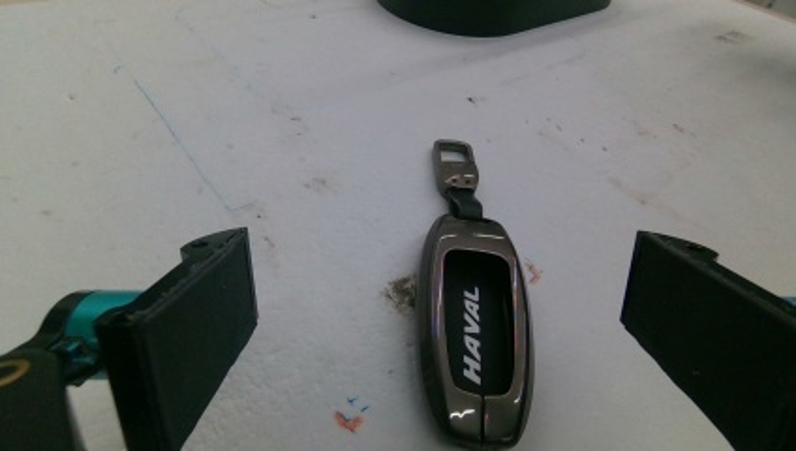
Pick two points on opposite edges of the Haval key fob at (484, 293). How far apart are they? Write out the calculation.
Actual span ≈ 4.1 cm
Edges: (418, 298), (525, 291)
Apparent span = √((525 − 418)² + (298 − 291)²) = 107 px
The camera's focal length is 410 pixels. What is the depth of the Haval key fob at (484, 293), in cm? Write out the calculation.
Depth = focal length × actual span / apparent span = 410 × 4.1 / 107 = 15.7 cm
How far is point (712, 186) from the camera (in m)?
0.24
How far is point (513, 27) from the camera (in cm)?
34.5
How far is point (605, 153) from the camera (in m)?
0.25
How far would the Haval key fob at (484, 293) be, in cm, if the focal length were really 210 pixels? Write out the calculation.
Depth = focal length × actual span / apparent span = 210 × 4.1 / 107 = 8.0 cm
